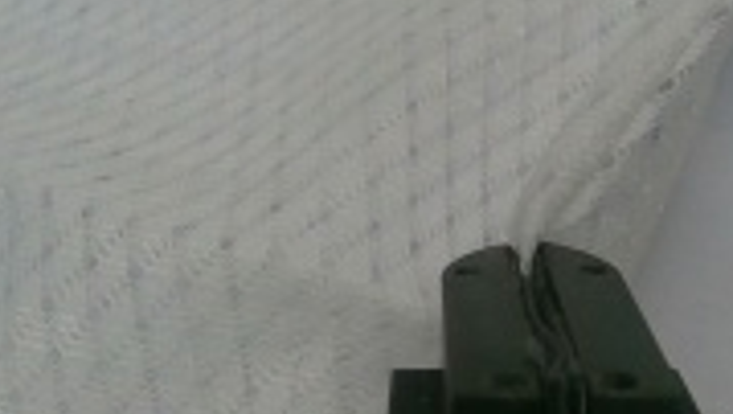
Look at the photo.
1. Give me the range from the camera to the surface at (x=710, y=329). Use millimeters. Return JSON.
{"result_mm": 133}
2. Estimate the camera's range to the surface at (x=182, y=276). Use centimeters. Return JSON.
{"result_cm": 14.2}
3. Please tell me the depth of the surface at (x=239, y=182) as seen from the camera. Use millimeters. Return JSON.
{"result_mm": 150}
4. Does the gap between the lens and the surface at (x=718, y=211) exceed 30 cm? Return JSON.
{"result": false}
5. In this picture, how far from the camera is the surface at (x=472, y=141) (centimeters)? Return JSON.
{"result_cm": 13.8}
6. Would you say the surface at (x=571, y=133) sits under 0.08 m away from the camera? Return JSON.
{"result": false}
